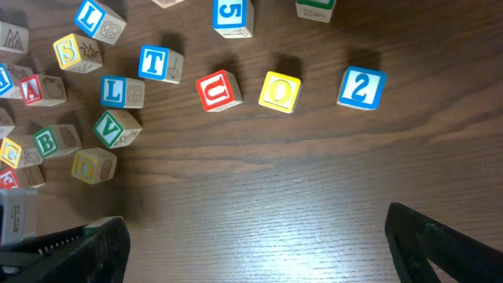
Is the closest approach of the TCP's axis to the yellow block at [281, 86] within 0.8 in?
No.
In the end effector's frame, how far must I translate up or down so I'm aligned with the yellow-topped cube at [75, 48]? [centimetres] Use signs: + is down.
-4.9
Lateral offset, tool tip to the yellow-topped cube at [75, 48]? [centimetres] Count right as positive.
-18.1
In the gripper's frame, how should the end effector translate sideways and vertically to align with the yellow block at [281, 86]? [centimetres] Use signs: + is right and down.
(2.7, -2.3)
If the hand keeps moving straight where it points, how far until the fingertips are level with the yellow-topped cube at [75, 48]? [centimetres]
20.6
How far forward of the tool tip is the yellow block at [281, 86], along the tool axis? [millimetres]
144
